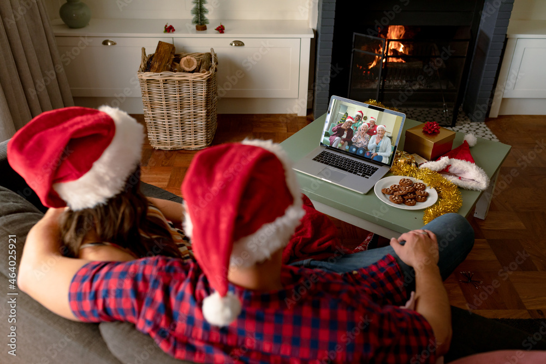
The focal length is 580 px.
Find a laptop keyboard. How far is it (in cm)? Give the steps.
Pixel: (345, 164)
Edge pixels: (316, 155), (374, 172)
Size in the image = sqrt((374 - 316)**2 + (172 - 155)**2) = 60 px
Real size ~ 24.1 cm
Distance from the camera = focal length * real size / size in the image = 580 * 24.1 / 60 = 233.0 cm
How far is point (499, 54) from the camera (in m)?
3.357
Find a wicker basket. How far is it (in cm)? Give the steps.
Pixel: (179, 105)
Edge pixels: (177, 55), (184, 148)
Size in the image = sqrt((184 - 177)**2 + (148 - 55)**2) = 93 px
Real size ~ 49.9 cm
Distance from the camera = focal length * real size / size in the image = 580 * 49.9 / 93 = 311.2 cm
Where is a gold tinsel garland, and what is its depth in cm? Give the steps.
Pixel: (437, 183)
Edge pixels: (395, 163), (457, 210)
Size in the image = sqrt((457 - 395)**2 + (210 - 163)**2) = 78 px
Real size ~ 29.0 cm
Distance from the camera = focal length * real size / size in the image = 580 * 29.0 / 78 = 215.6 cm
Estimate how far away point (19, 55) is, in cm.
293.0
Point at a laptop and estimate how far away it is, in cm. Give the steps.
Pixel: (349, 153)
Edge pixels: (314, 177), (396, 111)
Size in the image = sqrt((396 - 314)**2 + (177 - 111)**2) = 105 px
Real size ~ 42.2 cm
Distance from the camera = focal length * real size / size in the image = 580 * 42.2 / 105 = 233.1 cm
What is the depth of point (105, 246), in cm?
150.6
